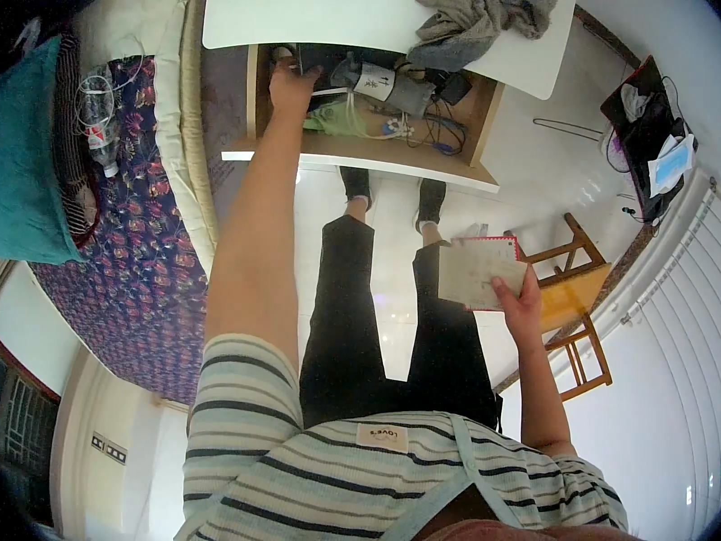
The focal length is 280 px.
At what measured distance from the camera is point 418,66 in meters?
0.363

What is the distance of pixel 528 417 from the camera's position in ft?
1.054

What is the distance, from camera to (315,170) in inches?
33.26

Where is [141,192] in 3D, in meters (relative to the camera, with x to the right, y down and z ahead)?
(-0.435, -0.149, 0.401)

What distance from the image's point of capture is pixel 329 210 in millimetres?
834

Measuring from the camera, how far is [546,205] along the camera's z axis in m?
1.228

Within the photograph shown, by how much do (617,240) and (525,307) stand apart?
1311mm

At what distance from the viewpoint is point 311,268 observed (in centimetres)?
84.5

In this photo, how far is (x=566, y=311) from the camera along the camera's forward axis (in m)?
0.980

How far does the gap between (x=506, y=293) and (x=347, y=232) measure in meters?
0.432

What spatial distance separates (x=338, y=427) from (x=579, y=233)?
113.4cm

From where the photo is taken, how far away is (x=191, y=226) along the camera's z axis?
47.5 cm

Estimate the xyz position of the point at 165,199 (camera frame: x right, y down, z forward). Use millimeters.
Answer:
(-375, -133, 419)

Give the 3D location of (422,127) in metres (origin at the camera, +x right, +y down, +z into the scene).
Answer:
(0.108, -0.253, 0.434)

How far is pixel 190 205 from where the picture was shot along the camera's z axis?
44.3 centimetres

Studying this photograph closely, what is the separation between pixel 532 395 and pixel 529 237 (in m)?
0.897
